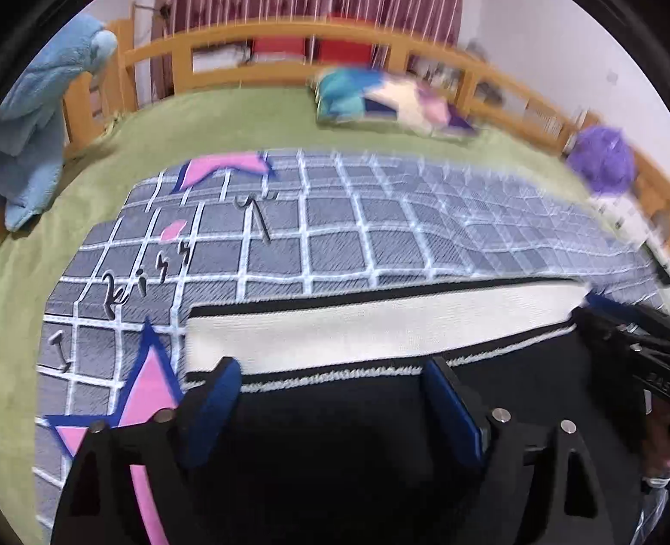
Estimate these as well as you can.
Camera distance of pixel (x=485, y=138)?
=> 630 mm
How far does the camera sit from pixel (x=417, y=316)?
=> 100 mm
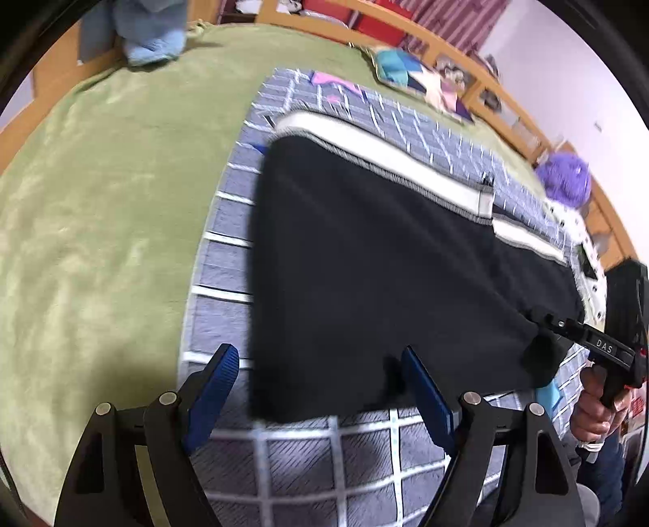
Camera distance of pixel (x=381, y=440)?
=> 126 mm
How far does the camera sit from pixel (x=210, y=166)?
=> 182 mm
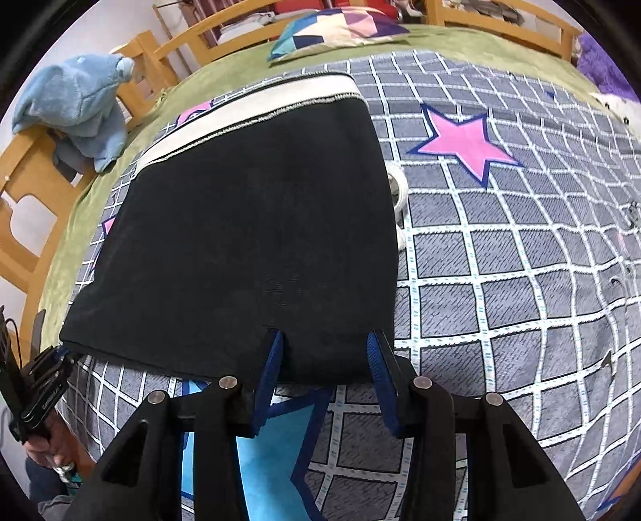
Camera distance of pixel (x=382, y=429)?
=> 112 mm
How far does the camera sit from pixel (x=511, y=281)?
=> 127 mm
